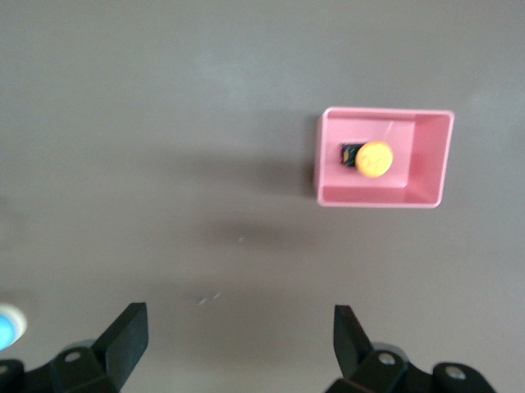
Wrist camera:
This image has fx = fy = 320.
Query: How wide should I open the fingers to get around the yellow button? (in m) Just the number.
Result: 0.041
Query: Find the real distance, not the image one, between the pink bin @ (418, 134) and the yellow button @ (374, 157). (in m) Just the number.
Result: 0.109
Query: Tell me which of the yellow button and the pink bin is more distant from the lens.
Result: pink bin
